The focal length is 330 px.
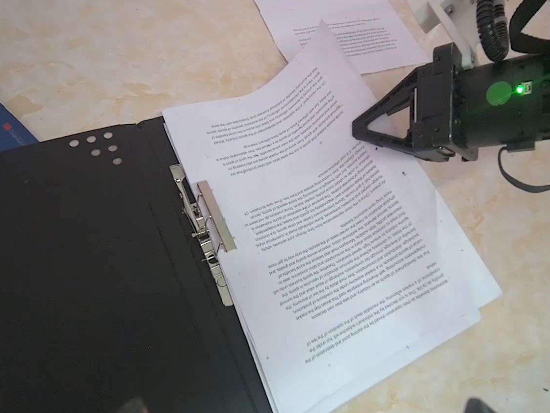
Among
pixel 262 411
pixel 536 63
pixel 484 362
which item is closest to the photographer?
pixel 536 63

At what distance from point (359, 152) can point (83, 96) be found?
0.304 m

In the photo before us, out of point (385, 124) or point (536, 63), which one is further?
point (385, 124)

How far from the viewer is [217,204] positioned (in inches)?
12.07

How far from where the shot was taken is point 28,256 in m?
0.283

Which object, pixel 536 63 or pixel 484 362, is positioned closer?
pixel 536 63

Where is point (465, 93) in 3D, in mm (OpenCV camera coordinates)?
(139, -77, 234)

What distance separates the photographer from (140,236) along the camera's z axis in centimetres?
30.2

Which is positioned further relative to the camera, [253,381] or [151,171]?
[151,171]

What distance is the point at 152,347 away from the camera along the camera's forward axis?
0.262 m

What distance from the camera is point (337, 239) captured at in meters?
0.323

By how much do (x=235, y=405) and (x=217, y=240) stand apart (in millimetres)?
129

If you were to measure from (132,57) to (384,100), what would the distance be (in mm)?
296

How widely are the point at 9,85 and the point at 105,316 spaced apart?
0.868 ft

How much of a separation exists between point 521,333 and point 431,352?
0.102m

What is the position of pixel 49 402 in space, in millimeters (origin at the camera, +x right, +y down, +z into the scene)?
(-158, 130, 239)

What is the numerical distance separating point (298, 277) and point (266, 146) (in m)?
0.141

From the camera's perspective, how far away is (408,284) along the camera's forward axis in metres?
0.309

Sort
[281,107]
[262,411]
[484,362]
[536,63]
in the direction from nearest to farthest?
[536,63] → [262,411] → [484,362] → [281,107]

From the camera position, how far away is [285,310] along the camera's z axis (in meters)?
0.286

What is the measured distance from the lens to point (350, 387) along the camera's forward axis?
0.263 metres

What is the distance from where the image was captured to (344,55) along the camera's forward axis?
1.374 feet

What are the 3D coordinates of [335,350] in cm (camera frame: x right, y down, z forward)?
(5.3, 11.7, 27.5)
